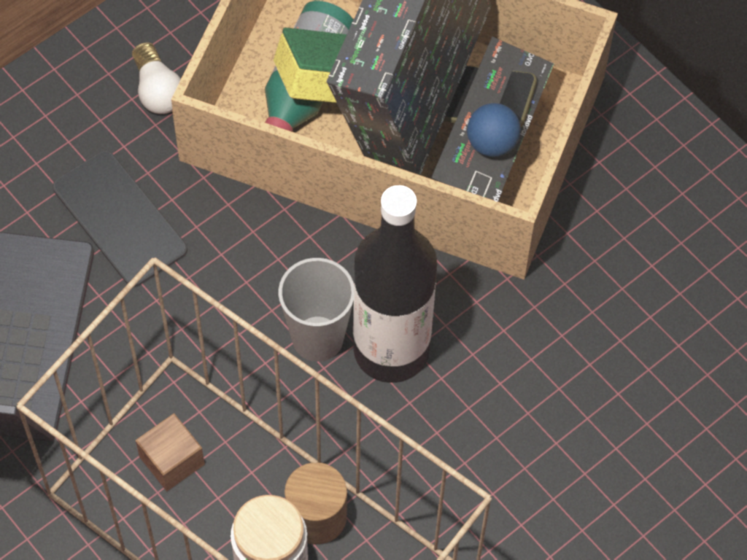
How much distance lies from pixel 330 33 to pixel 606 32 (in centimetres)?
28.3

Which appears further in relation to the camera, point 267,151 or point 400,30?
point 267,151

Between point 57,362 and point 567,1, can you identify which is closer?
point 57,362

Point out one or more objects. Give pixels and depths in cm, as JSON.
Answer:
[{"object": "bulb", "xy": [155, 79], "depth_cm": 214.0}, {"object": "jar", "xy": [269, 531], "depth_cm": 185.9}]

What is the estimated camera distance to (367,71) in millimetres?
1918

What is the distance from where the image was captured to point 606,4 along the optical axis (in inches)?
110.67

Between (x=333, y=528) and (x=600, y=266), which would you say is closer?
(x=333, y=528)

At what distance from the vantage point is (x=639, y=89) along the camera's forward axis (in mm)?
2199

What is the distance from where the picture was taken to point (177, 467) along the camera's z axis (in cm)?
195.5

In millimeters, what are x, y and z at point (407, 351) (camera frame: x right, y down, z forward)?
(33, 69, 1981)

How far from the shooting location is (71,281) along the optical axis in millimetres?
2073

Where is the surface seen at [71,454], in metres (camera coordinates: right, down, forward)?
(-0.292, 0.169, 2.001)

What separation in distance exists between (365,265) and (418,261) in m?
0.049

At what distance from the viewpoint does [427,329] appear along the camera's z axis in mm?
1972

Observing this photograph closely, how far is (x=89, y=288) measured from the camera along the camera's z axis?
6.833 feet

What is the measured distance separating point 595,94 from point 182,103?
0.443m

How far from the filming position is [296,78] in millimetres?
2065

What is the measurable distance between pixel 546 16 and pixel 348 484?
1.744ft
